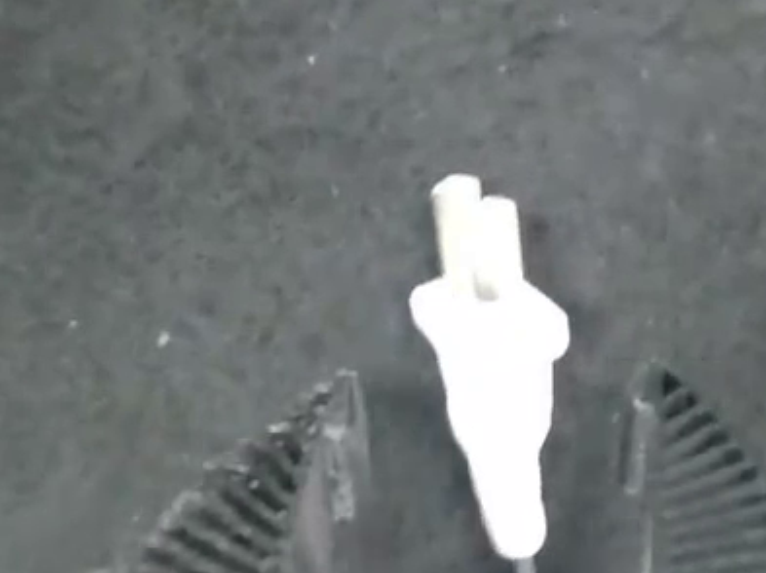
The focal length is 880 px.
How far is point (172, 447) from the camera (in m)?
0.126
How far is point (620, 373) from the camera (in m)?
0.135
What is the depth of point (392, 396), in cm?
12.9
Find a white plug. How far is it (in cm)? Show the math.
Location: (497, 332)
Edges: (445, 381), (567, 340)
Span in the image = √((567 − 445)² + (381 − 340)²) = 129 px
Real span ≈ 1.9 cm
Depth = focal length × real span / span in the image = 880 × 1.9 / 129 = 13.0 cm
